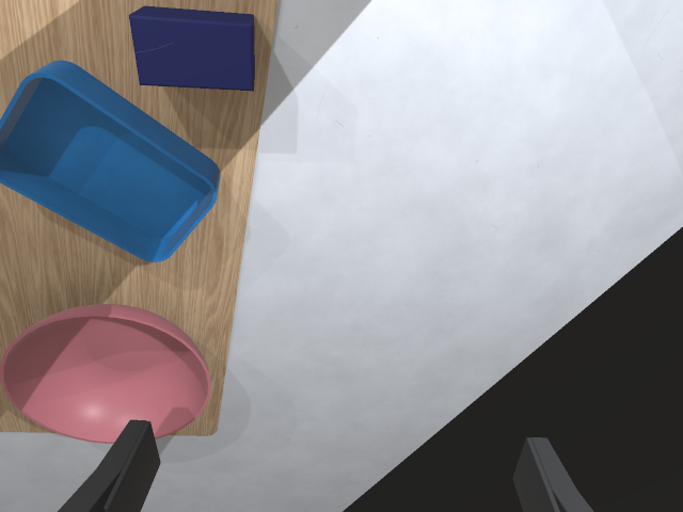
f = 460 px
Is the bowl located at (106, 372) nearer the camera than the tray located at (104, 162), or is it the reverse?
the tray
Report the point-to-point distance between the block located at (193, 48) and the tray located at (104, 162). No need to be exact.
0.14 metres
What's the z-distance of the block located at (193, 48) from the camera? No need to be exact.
0.29 metres
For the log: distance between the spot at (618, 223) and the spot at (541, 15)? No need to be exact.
0.24 metres
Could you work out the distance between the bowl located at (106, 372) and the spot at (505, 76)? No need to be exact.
0.49 metres
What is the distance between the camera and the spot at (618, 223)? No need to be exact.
0.49 metres
